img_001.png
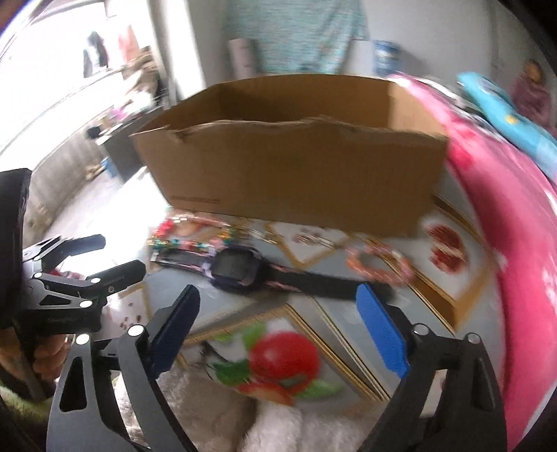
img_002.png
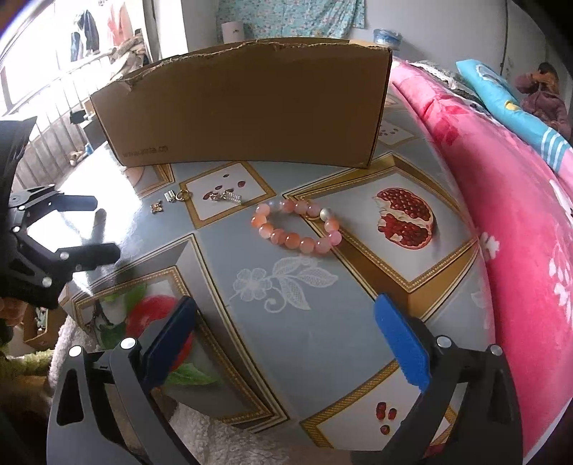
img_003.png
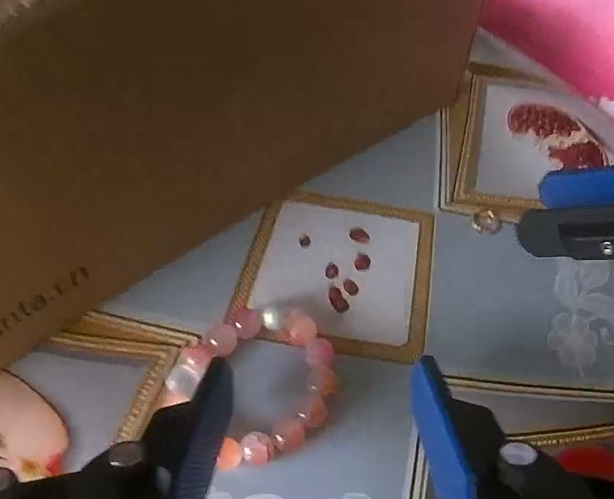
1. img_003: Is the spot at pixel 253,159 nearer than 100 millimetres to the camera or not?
No
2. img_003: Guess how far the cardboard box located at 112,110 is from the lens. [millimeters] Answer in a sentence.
It's 108 millimetres away.
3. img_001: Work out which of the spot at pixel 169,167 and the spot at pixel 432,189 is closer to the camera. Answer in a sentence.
The spot at pixel 432,189 is the nearer one.
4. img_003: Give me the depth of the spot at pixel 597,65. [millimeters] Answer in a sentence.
It's 291 millimetres away.
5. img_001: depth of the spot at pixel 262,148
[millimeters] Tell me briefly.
About 154 millimetres.
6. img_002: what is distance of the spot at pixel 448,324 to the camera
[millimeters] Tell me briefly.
Maybe 100 millimetres.
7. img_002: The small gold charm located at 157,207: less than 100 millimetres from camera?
No
